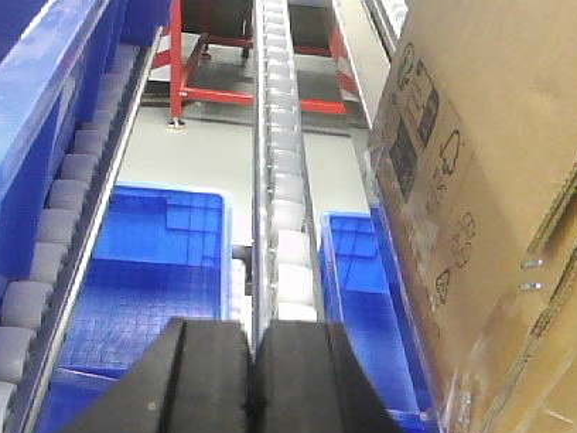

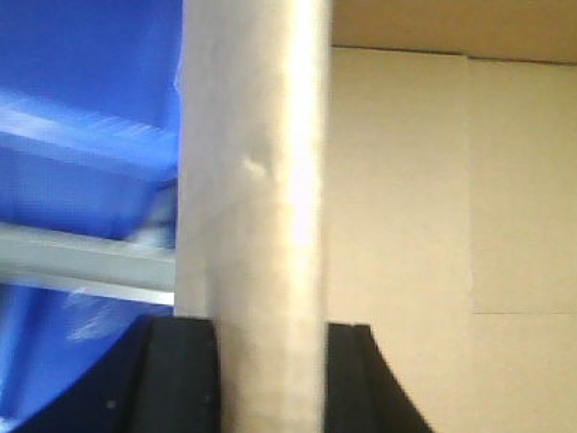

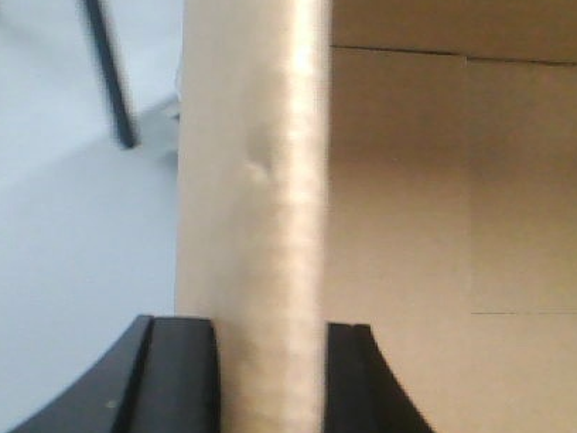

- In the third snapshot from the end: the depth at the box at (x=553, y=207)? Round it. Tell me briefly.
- That's 0.24 meters.
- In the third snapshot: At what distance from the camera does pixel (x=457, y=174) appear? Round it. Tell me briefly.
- It's roughly 0.36 meters from the lens.
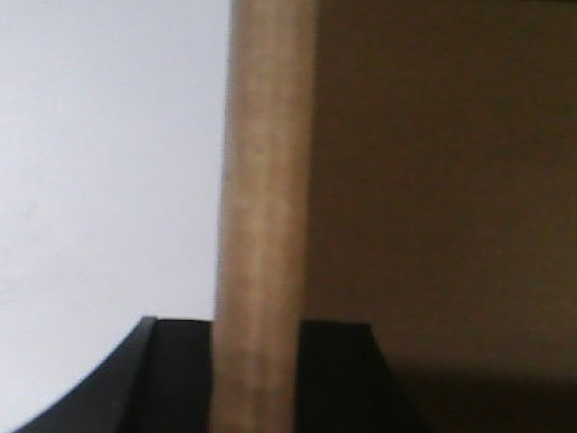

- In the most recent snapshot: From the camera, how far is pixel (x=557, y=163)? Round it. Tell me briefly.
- 0.32 meters from the camera.
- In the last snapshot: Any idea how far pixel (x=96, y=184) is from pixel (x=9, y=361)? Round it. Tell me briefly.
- About 0.10 meters apart.
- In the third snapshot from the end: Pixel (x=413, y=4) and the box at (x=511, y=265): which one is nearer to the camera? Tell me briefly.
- Pixel (x=413, y=4) is nearer the lens.
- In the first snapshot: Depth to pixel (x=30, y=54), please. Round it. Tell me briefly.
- 0.25 meters from the camera.
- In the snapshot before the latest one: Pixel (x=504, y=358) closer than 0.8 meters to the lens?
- yes
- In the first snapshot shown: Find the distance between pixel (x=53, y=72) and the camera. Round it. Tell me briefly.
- Depth: 0.24 meters.
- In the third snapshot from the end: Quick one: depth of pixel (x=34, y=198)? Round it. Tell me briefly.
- Roughly 0.47 meters.
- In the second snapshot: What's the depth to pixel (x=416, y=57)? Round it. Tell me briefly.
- That's 0.34 meters.
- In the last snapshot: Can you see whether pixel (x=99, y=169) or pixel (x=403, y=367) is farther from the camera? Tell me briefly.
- pixel (x=99, y=169)
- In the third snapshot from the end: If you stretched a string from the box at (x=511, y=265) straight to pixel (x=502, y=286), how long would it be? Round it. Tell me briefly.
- 0.01 meters or so.
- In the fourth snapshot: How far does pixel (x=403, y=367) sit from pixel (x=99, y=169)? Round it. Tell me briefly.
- About 0.18 meters.
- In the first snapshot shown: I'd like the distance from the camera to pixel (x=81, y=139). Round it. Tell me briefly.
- Its depth is about 0.52 meters.
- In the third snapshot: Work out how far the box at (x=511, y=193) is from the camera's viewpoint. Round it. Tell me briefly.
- About 0.37 meters.
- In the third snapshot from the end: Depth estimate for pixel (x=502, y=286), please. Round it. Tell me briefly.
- Somewhere near 0.34 meters.
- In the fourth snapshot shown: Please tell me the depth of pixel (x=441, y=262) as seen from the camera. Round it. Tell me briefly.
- Approximately 0.31 meters.
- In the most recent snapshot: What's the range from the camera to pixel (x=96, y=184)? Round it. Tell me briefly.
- Around 0.36 meters.
